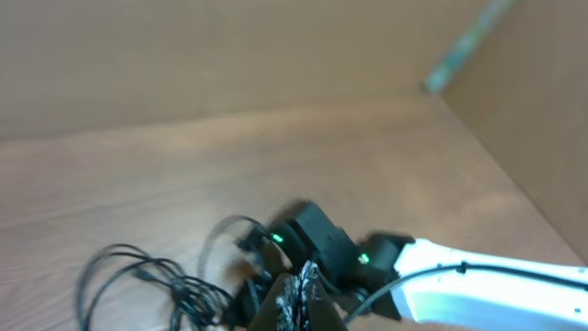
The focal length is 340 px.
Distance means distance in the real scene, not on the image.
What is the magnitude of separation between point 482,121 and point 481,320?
0.819 meters

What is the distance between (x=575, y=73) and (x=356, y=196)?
0.580 m

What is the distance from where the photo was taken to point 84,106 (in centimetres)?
57.4

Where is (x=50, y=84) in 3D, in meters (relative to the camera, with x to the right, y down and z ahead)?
(-0.370, -0.123, 0.517)

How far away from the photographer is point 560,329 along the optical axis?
0.237 m

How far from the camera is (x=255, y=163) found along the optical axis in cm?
68.0

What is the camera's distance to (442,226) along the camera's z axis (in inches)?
28.64

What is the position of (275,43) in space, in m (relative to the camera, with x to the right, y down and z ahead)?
(-0.034, -0.230, 0.642)

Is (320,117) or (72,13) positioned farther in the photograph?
(320,117)

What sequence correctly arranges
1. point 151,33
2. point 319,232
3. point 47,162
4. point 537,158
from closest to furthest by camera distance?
point 319,232, point 151,33, point 47,162, point 537,158

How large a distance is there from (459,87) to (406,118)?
22.1 cm

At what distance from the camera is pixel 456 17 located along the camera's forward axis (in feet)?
2.682

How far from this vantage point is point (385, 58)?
825mm

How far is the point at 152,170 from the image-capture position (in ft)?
1.980

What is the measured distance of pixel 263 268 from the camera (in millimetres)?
456

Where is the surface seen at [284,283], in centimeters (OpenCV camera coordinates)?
(-0.2, 3.0, 8.4)

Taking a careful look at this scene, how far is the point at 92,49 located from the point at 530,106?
0.959 m

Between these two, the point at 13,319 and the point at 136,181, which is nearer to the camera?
the point at 13,319

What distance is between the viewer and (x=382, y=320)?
0.559m

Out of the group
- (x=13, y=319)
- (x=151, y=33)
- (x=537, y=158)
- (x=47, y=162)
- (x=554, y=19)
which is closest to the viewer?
(x=13, y=319)

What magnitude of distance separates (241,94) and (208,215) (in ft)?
0.890

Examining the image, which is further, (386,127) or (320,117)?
(386,127)

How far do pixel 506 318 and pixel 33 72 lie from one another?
0.648 metres
